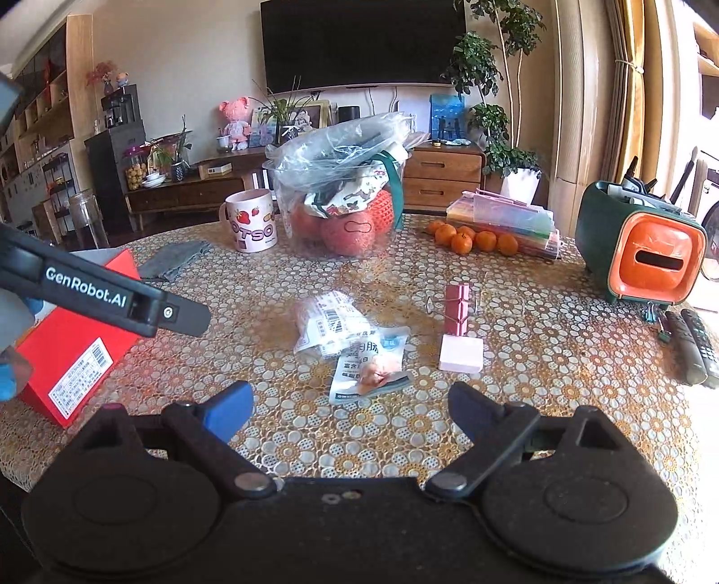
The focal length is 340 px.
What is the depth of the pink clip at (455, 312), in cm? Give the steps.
Real size ≈ 5.1 cm
Opposite edges: (455, 335), (457, 284)
Apparent size = sqrt((457 - 455)^2 + (335 - 284)^2) = 51 px
Distance = focal length * real size / apparent size = 340 * 5.1 / 51 = 34.0 cm
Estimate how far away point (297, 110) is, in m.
1.784
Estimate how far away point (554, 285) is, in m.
0.417
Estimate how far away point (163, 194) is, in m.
2.019
